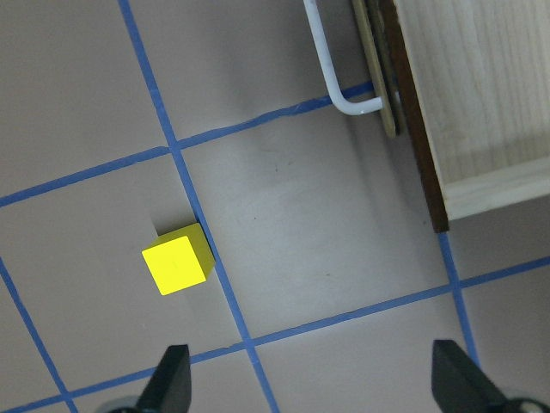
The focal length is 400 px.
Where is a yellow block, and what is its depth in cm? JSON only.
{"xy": [179, 259], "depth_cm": 38.9}
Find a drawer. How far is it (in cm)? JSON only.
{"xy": [481, 94], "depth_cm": 38.3}
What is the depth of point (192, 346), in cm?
45.8
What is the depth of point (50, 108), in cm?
39.7
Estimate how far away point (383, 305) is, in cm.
44.5
